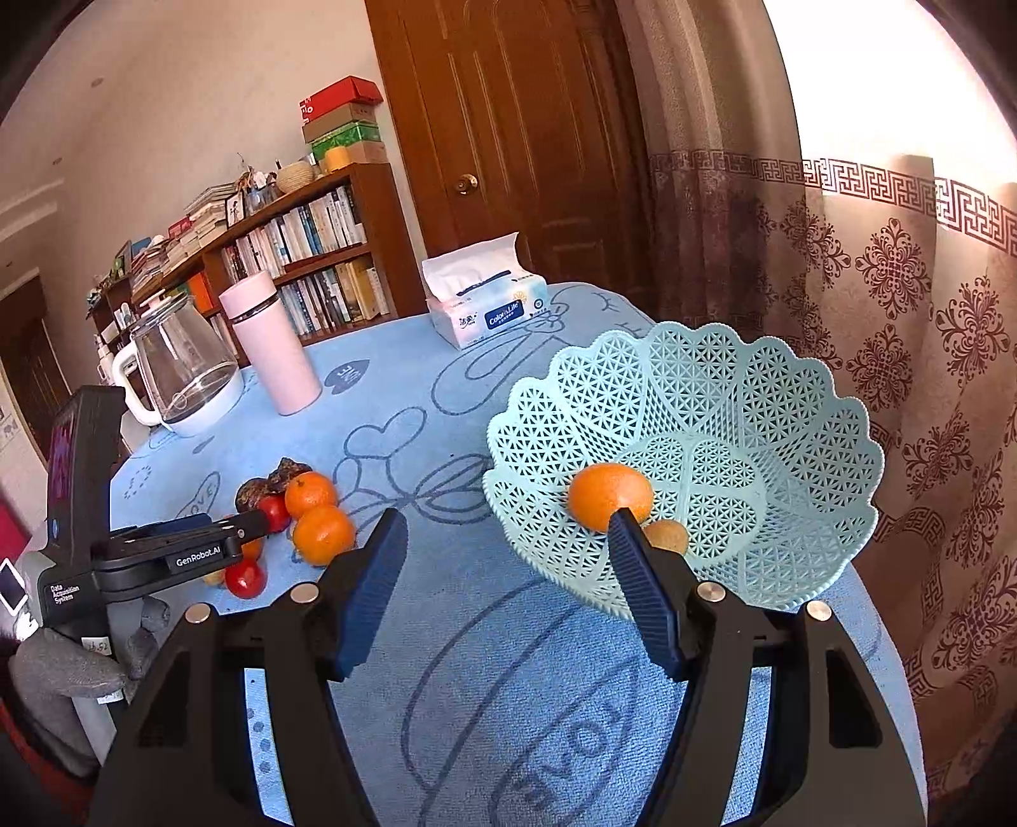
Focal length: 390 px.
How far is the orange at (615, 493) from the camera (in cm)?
20.2
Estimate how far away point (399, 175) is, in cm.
112.1
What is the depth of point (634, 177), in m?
1.01
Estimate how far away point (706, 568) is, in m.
0.17
